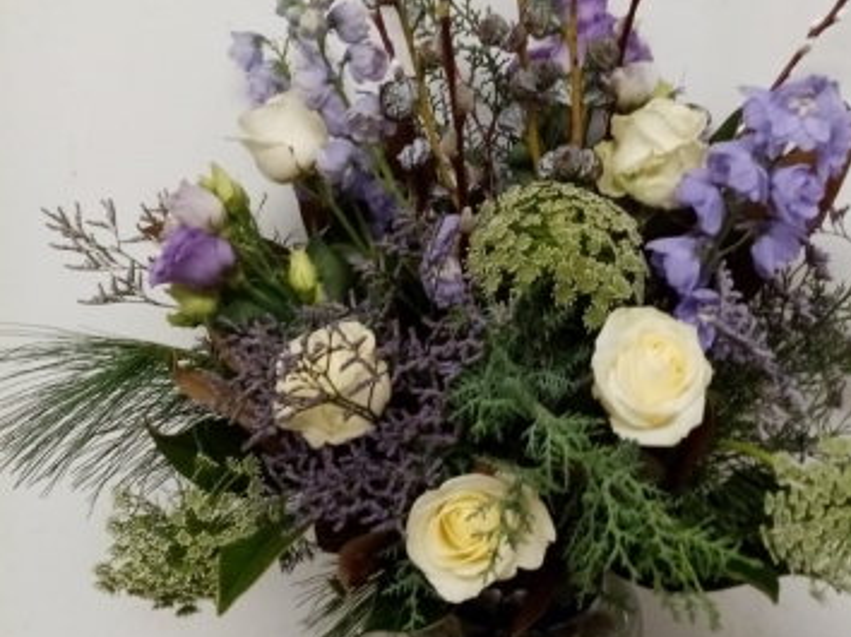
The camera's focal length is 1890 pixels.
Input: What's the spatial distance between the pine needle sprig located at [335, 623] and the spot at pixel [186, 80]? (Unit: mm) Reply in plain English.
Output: Going straight from the pine needle sprig located at [335, 623] to the spot at pixel [186, 80] covers 392 millimeters.
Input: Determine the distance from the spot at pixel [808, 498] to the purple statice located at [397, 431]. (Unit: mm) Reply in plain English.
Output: The purple statice located at [397, 431] lies at a distance from the spot at pixel [808, 498] of about 228 millimeters.
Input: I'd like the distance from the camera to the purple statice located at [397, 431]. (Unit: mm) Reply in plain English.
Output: From the viewpoint of this photo, the purple statice located at [397, 431] is 1047 millimeters away.
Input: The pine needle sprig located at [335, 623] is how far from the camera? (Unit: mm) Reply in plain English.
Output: The range from the camera to the pine needle sprig located at [335, 623] is 1207 millimeters.
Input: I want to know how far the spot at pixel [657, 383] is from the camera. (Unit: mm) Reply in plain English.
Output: The spot at pixel [657, 383] appears at a camera distance of 1012 millimeters.
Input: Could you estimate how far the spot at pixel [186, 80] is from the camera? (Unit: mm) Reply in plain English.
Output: From the lens, the spot at pixel [186, 80] is about 1316 millimeters away.
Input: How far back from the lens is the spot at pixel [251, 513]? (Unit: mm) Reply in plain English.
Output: The spot at pixel [251, 513] is at a depth of 1071 millimeters.
